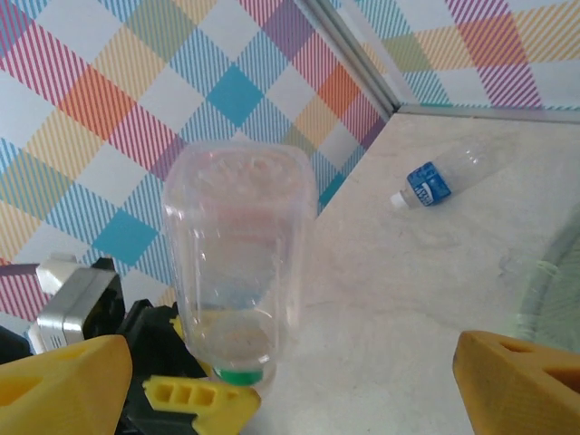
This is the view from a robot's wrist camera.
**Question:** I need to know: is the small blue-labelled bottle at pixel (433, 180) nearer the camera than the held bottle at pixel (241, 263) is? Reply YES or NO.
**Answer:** NO

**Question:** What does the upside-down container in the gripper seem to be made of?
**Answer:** Clear plastic

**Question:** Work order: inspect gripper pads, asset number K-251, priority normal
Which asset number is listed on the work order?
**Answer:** The asset number listed is K-251.

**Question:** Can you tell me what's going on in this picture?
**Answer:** A robot gripper with yellow fingers holds a clear container upside down above a pale surface where another bottle lies, with colourful checked panels behind.

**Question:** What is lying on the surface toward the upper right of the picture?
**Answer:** A clear bottle with a blue label

